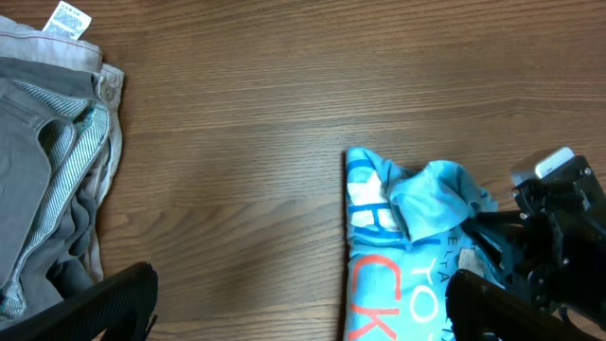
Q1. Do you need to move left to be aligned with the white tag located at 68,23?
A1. yes

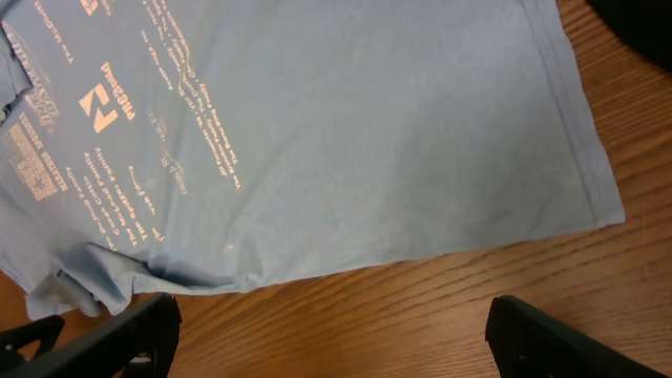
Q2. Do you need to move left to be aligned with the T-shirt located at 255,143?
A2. yes

